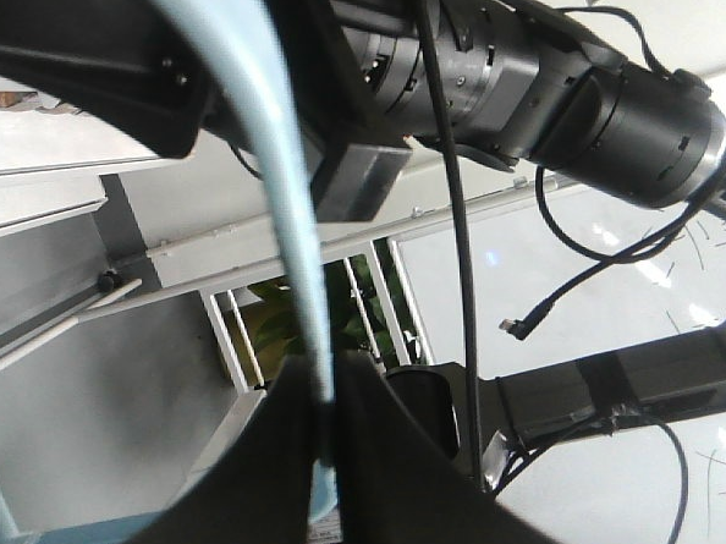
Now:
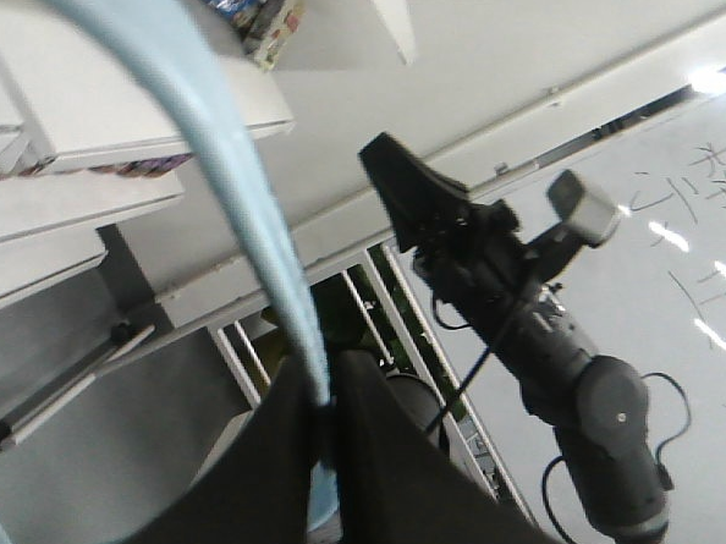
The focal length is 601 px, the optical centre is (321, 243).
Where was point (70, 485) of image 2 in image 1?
[37, 425]
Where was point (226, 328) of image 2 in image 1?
[218, 295]
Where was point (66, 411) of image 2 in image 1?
[44, 350]
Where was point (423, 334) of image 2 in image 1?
[412, 332]
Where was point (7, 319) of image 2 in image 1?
out of view
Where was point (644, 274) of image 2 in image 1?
[641, 310]
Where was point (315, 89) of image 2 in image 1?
hidden
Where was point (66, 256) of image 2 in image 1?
[67, 196]
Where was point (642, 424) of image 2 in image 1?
moved
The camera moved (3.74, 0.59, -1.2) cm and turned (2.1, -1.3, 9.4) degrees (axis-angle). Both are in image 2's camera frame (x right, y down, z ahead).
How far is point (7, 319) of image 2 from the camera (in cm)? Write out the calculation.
In image 1: out of view, so can't triangulate
Depth ≈ 137.1 cm
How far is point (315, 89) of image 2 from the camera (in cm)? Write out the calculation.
In image 1: hidden, so can't triangulate
Depth ≈ 154.4 cm
